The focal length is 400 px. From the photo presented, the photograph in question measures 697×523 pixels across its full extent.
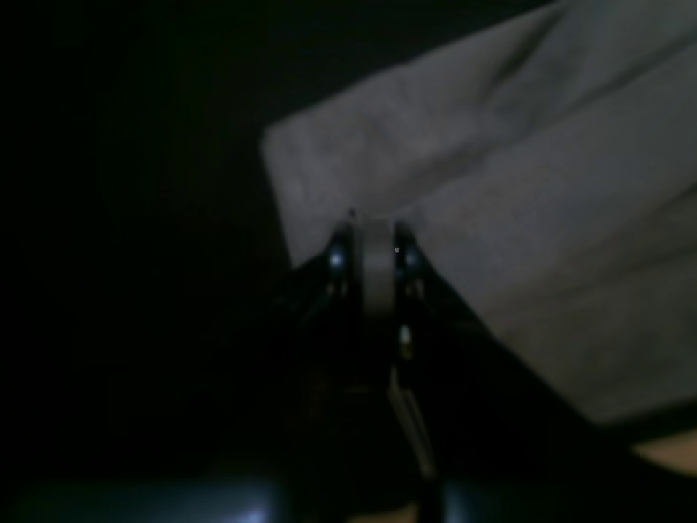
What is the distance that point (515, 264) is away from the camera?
0.177m

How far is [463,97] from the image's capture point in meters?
0.169

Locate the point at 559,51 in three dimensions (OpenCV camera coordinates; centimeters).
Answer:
(8.6, -8.5, 15.6)

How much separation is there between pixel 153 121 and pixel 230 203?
0.056 metres

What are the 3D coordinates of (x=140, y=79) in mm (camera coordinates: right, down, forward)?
(-103, -91, 202)

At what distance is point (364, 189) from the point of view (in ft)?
0.616

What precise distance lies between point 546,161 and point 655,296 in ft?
0.254

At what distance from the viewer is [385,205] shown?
187 mm

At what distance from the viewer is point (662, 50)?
148mm

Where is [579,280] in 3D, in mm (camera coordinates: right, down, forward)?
(104, 8, 172)

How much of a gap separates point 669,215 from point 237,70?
0.203 m

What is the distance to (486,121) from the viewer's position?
168 mm

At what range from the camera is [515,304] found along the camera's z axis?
0.181 metres

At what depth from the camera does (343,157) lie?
0.613ft

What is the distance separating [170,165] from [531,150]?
6.92 inches

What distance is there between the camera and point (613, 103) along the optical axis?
0.155 metres

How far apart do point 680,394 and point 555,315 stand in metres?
0.068

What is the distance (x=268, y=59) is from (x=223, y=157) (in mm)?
51
